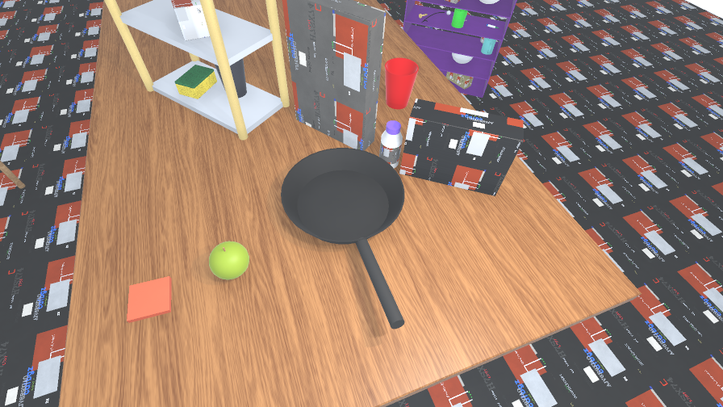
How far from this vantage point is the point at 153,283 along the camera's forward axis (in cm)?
61.4

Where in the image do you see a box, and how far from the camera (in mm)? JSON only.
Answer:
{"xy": [460, 146], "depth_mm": 706}

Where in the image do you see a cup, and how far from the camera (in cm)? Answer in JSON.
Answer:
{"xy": [399, 83], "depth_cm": 88.2}

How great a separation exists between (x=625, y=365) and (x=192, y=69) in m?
1.876

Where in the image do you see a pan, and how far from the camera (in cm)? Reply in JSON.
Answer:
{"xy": [347, 206], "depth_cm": 74.0}

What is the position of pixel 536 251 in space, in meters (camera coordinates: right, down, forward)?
(0.332, 0.091, 0.696)

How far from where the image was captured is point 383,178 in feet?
2.532

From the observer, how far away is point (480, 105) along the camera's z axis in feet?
8.283

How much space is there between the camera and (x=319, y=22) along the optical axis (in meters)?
0.672

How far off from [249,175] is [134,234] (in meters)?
0.241

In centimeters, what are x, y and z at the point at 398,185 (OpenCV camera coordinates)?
(7.4, -3.7, 73.7)

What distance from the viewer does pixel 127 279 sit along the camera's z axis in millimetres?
625

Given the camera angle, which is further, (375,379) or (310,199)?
(310,199)

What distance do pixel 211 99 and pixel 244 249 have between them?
489 mm

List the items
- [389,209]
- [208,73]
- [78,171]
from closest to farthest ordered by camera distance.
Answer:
[389,209]
[208,73]
[78,171]

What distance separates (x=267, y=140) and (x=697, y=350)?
1.909 meters

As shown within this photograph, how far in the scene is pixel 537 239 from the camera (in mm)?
714

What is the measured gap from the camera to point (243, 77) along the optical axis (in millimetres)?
902

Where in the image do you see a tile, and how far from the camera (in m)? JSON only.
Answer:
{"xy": [149, 299], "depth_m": 0.596}

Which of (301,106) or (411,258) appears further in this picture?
(301,106)

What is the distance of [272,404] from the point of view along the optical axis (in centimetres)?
51.7
